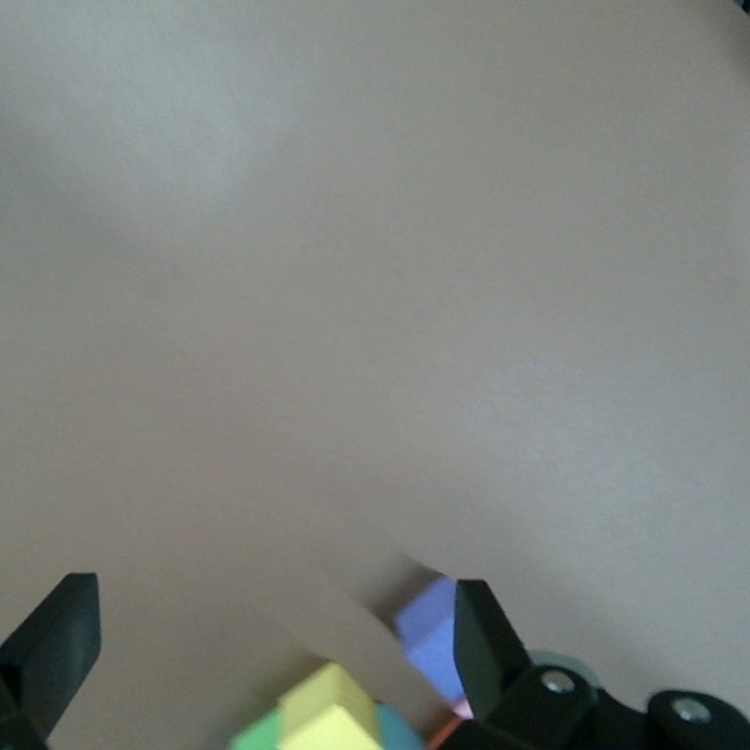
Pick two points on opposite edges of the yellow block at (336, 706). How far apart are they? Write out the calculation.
Real size ≈ 8.5 cm
Edges: (280, 706), (375, 706)
Apparent size = 375 - 280 = 95 px
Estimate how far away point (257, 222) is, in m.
0.488
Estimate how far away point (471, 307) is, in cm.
49.5
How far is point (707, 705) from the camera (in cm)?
9.6
